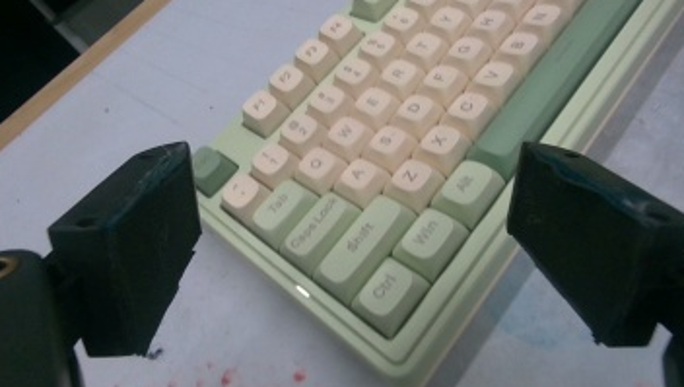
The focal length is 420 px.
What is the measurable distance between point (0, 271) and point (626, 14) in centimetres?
22.5

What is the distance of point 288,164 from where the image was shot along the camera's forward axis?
17.9 cm

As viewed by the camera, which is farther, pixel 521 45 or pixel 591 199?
pixel 521 45

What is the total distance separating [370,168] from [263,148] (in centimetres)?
5.0

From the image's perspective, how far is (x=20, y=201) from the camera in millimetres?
290

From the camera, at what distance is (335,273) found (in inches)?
5.74

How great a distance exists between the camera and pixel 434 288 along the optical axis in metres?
0.140

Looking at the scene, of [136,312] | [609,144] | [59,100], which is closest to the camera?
[136,312]

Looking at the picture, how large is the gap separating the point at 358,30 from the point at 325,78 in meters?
0.032

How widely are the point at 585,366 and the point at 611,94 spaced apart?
10.2cm

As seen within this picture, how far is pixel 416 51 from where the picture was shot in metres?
0.193

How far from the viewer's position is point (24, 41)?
1322mm

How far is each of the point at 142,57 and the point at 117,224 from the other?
1.082 feet

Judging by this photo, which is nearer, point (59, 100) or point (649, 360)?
point (649, 360)

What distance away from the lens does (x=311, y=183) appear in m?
0.173

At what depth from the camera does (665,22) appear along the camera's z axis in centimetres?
17.9

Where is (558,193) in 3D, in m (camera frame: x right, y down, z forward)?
(0.044, 0.000, 0.087)

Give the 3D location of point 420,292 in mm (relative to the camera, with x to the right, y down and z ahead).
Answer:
(26, 33, 139)

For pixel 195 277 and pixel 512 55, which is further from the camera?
pixel 195 277

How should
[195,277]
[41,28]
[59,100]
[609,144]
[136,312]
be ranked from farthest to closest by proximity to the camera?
[41,28], [59,100], [195,277], [609,144], [136,312]

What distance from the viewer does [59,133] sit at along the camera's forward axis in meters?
0.326

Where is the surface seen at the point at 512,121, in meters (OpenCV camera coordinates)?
(0.064, -0.027, 0.159)

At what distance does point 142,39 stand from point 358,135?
11.22 inches
